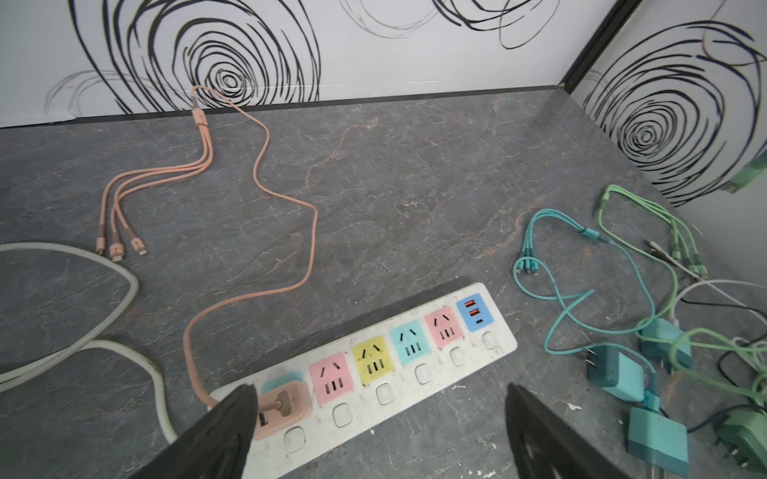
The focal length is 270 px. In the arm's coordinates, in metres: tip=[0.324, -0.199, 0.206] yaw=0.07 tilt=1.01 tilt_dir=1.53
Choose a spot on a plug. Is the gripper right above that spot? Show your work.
Plug: pixel (616, 373)
Going straight down, the gripper lands at: (346, 408)
Error right in the image ~ 0.298 m
Error up in the image ~ 0.029 m
Image right, in the arm's axes = (cos(yaw), sin(yaw)) = (cos(0.07), sin(0.07)) = (0.998, 0.070)
Image up, in the arm's axes = (-sin(yaw), cos(yaw)) = (-0.070, 0.998)
Move = error right * image right + error up * image up = 0.298 * (0.998, 0.070) + 0.029 * (-0.070, 0.998) = (0.295, 0.050) m
Target = tip + move = (0.324, -0.199) + (0.295, 0.050) = (0.619, -0.149) m
Length of the move = sqrt(0.295**2 + 0.050**2) = 0.299 m
Lined up (within 0.02 m)? 0.299 >= 0.02, so no
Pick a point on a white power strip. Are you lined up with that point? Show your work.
White power strip: pixel (464, 336)
Going straight down, the gripper lands at: (346, 408)
Error right in the image ~ 0.124 m
Error up in the image ~ 0.062 m
Image right, in the arm's axes = (cos(yaw), sin(yaw)) = (cos(0.07), sin(0.07)) = (0.998, 0.070)
Image up, in the arm's axes = (-sin(yaw), cos(yaw)) = (-0.070, 0.998)
Move = error right * image right + error up * image up = 0.124 * (0.998, 0.070) + 0.062 * (-0.070, 0.998) = (0.119, 0.071) m
Target = tip + move = (0.324, -0.199) + (0.119, 0.071) = (0.443, -0.128) m
Length of the move = sqrt(0.119**2 + 0.071**2) = 0.139 m
Lined up (within 0.02 m)? 0.139 >= 0.02, so no
